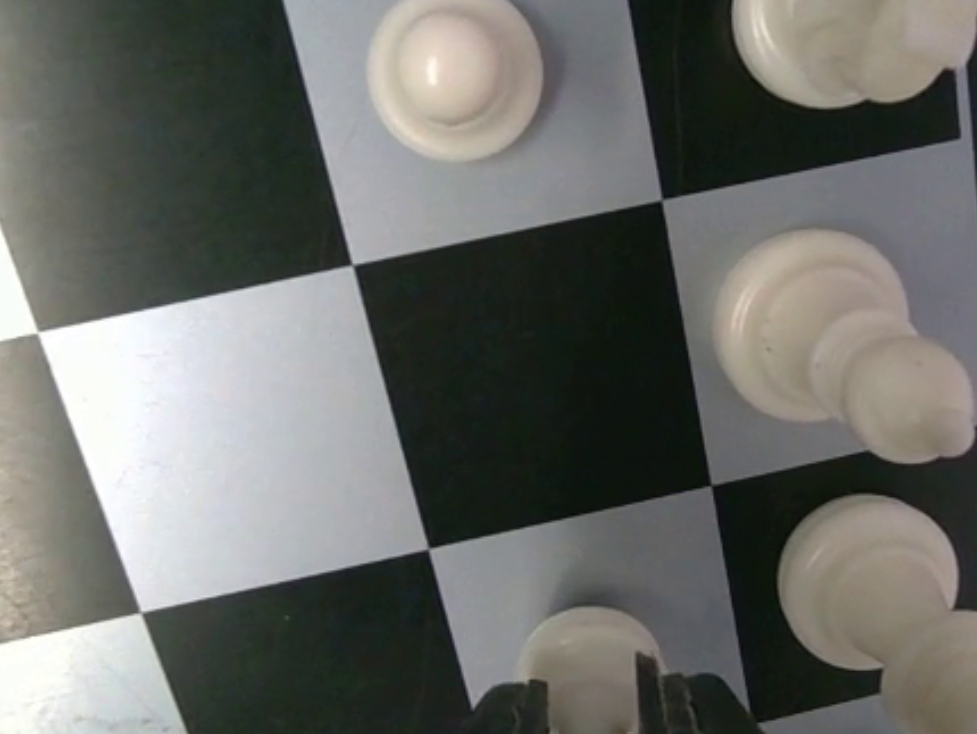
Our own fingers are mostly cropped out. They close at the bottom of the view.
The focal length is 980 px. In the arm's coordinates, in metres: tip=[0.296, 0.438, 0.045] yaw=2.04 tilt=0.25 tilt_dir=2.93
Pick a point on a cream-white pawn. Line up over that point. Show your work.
Cream-white pawn: pixel (587, 644)
Spot straight below the gripper: (614, 732)
Gap right in the picture: about -0.002 m
Gap up in the picture: about 0.003 m
Picture right, in the arm's axes = (cos(yaw), sin(yaw)) = (cos(2.04), sin(2.04)) = (-0.452, 0.892)
Picture up, in the arm's axes = (-sin(yaw), cos(yaw)) = (-0.892, -0.452)
Move = gap right * picture right + gap up * picture up = -0.002 * (-0.452, 0.892) + 0.003 * (-0.892, -0.452) = (-0.002, -0.003) m
Target = tip + move = (0.296, 0.438) + (-0.002, -0.003) = (0.294, 0.435) m
Distance to move = sqrt((-0.002)^2 + (-0.003)^2) = 0.004 m
Lined up before the move (within 0.02 m)? 0.004 < 0.02, so yes
